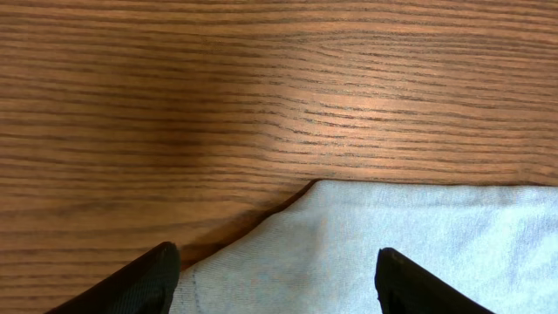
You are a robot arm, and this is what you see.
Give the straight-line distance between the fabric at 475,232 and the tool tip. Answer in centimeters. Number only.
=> 11.3
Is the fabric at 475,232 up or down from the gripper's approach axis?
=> down
